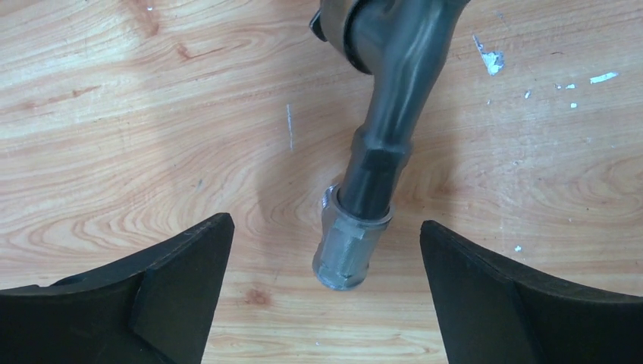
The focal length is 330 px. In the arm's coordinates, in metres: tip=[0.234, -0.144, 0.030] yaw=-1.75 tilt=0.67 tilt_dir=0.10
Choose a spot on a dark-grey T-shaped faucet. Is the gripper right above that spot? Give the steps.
Dark-grey T-shaped faucet: at (391, 34)
Where the gripper would land: (325, 226)
Offset right in the image ≈ 0.027 m
Offset up in the image ≈ 0.071 m
Image right, in the arm's axes = (cos(yaw), sin(yaw)) = (cos(-1.75), sin(-1.75)) = (-0.178, -0.984)
Image up, in the arm's axes = (-sin(yaw), cos(yaw)) = (0.984, -0.178)
Move = offset right × image right + offset up × image up = 0.027 × (-0.178, -0.984) + 0.071 × (0.984, -0.178) = (0.065, -0.039) m
Goal = tip + move = (0.234, -0.144) + (0.065, -0.039) = (0.299, -0.183) m
Length of the move = √(0.065² + (-0.039)²) = 0.076 m
Lined up (within 0.02 m)? 0.076 ≥ 0.02, so no
